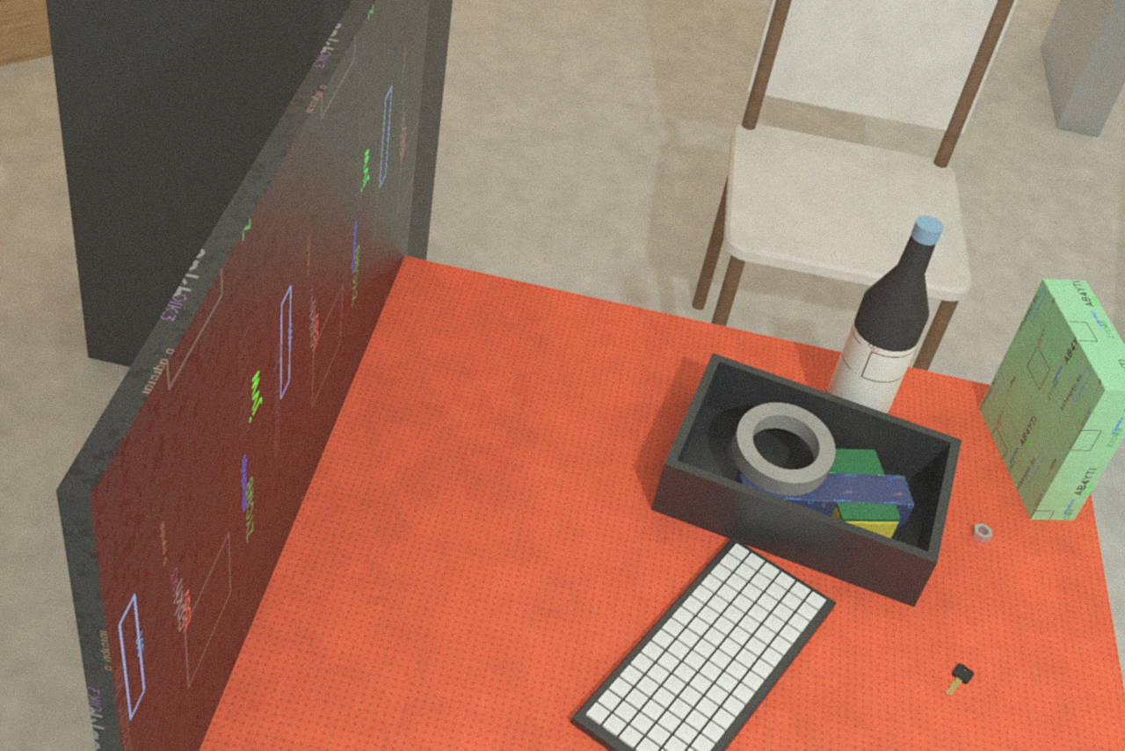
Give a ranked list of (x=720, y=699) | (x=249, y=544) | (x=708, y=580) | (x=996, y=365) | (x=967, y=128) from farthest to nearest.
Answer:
(x=967, y=128) → (x=996, y=365) → (x=708, y=580) → (x=720, y=699) → (x=249, y=544)

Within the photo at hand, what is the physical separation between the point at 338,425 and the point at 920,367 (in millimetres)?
1322

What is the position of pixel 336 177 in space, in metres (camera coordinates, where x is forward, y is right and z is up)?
(1.266, -0.209, 0.183)

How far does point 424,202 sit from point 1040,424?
49.42 inches

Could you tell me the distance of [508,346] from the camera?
5.509 feet

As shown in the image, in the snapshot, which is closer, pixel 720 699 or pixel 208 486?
pixel 208 486

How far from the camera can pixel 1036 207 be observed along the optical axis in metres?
3.464

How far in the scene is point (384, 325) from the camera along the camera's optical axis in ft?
5.492

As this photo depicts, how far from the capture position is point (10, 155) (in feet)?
9.862

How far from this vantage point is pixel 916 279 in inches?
59.05

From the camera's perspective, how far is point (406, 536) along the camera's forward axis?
4.723 feet

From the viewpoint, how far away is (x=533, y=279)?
116.52 inches

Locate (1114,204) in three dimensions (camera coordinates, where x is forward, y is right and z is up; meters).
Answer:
(3.528, 1.418, 0.439)

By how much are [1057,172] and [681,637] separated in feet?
8.661

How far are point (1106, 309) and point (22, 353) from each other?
2.358 meters

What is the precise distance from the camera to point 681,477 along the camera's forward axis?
1.472m

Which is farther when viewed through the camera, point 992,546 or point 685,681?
point 992,546
